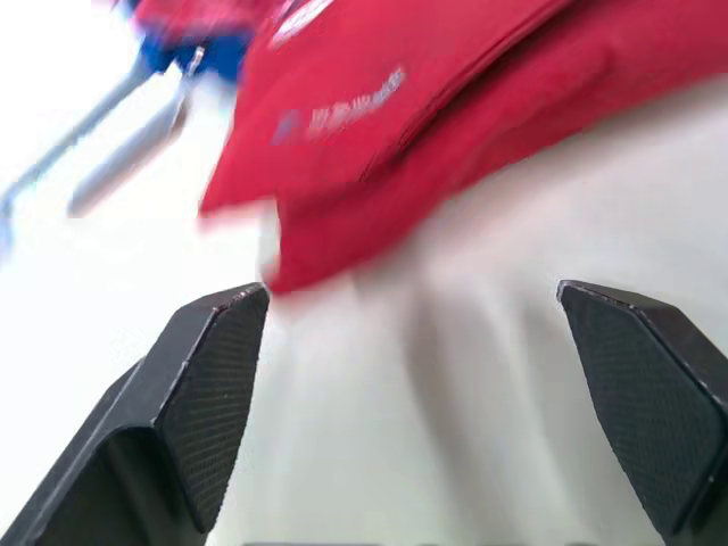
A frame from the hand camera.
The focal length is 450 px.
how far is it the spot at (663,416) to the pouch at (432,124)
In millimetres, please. My estimate is 80mm.
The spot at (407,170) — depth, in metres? That's 0.115m.
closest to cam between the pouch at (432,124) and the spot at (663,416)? the spot at (663,416)
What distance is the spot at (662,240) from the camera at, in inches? I'd estimate 4.2in.
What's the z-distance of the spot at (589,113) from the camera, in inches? Around 4.3in.
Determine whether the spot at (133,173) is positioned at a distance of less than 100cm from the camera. Yes.
